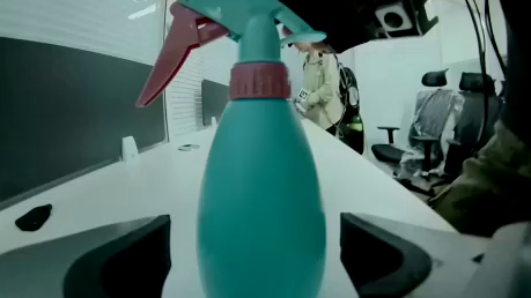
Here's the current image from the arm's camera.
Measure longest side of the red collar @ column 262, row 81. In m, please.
0.031 meters

